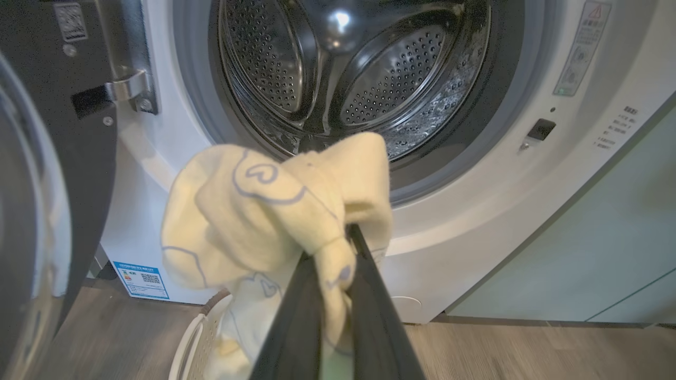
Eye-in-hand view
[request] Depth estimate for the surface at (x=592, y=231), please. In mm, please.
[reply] 356
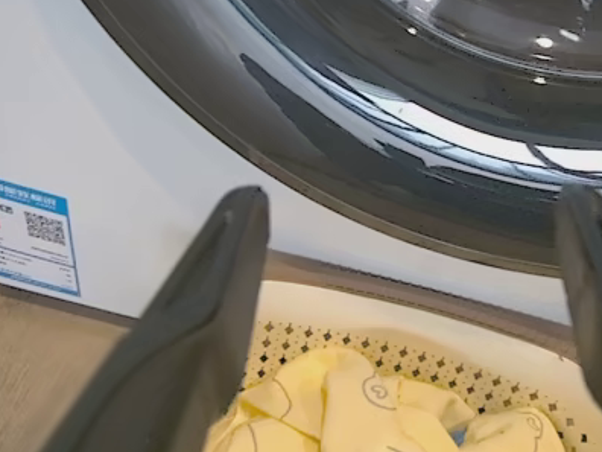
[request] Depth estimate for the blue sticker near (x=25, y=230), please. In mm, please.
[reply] 517
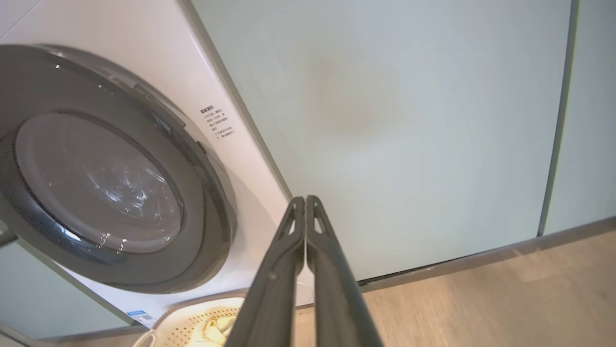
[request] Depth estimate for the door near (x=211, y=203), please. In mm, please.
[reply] 343
